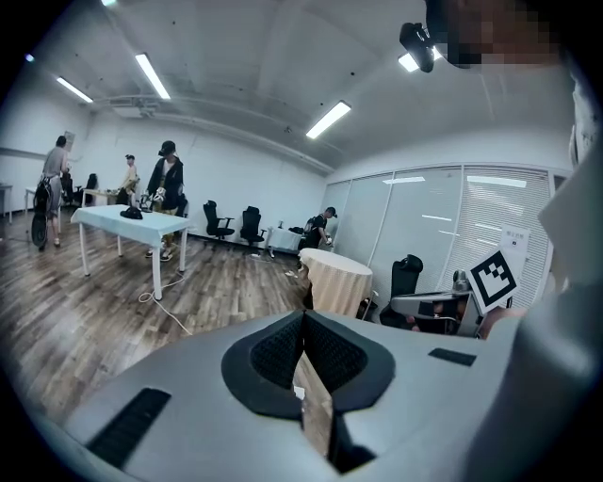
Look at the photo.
Input: What's the range from the camera to the spot at (229, 182)?
1. 1.63m
2. 3.44m
Output: 2
Input: If I'm looking through this camera, how far away is the spot at (189, 209)?
1. 3.18m
2. 5.90m
Output: 1
Input: How distant is the spot at (338, 146) from the spot at (229, 182)?
1. 5.67m
2. 1.09m
3. 3.27m
4. 1.88m
Output: 3
Input: I'd like the distance from the camera to the spot at (215, 305).
1. 1.37m
2. 0.88m
3. 2.15m
Output: 1
Input: please estimate depth for the spot at (210, 142)
1. 2.12m
2. 1.50m
3. 4.24m
4. 3.00m
Output: 4
